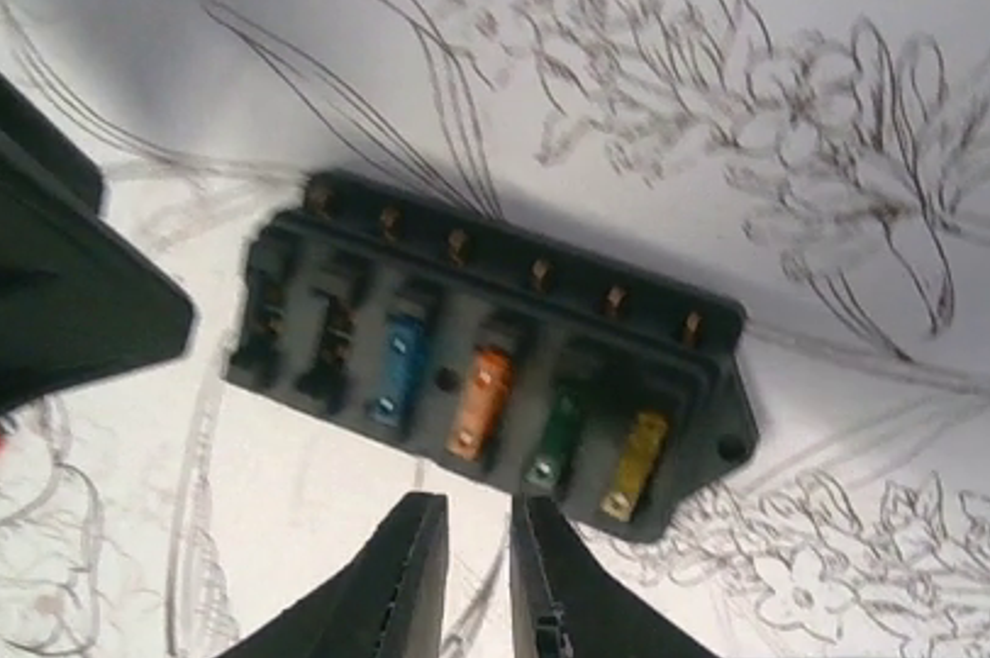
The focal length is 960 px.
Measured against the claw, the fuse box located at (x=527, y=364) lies right.
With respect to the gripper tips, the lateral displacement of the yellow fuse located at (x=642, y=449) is 32 mm to the right.
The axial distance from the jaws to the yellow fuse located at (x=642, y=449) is 18 mm.
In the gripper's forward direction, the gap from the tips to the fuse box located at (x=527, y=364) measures 34 mm.
